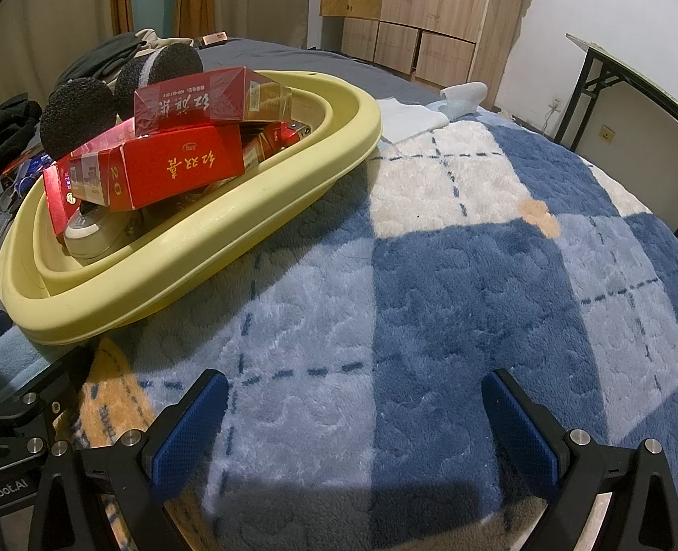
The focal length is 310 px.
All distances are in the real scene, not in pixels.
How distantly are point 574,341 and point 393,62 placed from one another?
1.894 metres

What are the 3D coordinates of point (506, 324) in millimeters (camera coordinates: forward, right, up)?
(118, 72, -21)

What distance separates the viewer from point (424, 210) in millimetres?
157

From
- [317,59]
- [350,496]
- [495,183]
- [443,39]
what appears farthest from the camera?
[443,39]

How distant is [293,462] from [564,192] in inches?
8.35

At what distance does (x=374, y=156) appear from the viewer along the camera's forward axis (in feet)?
0.603

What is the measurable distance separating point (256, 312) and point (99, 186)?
3.43 inches

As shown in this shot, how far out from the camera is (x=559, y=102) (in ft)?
3.837

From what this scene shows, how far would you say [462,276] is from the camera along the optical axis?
134 millimetres

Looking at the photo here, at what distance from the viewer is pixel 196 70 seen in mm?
196

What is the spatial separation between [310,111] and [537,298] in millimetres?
182

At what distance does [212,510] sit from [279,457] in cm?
3.4

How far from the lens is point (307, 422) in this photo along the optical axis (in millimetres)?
100

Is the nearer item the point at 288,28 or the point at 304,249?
the point at 304,249

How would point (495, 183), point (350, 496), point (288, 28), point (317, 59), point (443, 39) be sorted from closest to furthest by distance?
point (350, 496) < point (495, 183) < point (317, 59) < point (443, 39) < point (288, 28)

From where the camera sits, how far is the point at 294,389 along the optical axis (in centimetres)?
10.7

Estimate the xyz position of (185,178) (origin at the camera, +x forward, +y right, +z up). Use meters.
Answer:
(0.106, -0.060, 0.038)

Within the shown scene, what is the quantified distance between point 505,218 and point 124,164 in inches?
7.14

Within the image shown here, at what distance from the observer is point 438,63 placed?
1293mm

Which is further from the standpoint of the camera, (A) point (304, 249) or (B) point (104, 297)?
(A) point (304, 249)

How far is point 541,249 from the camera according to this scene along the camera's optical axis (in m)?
0.137

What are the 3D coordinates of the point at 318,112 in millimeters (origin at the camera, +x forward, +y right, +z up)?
(185, -14, 109)

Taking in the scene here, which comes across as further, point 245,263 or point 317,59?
point 317,59
